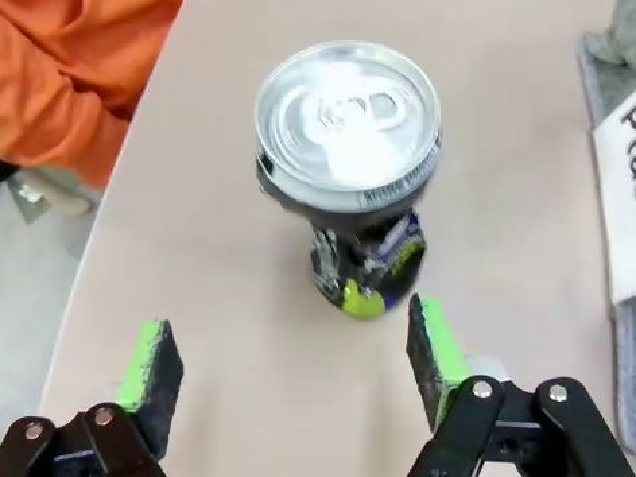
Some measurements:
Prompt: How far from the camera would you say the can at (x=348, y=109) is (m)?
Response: about 0.137 m

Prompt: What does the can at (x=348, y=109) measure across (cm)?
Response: about 4.8 cm

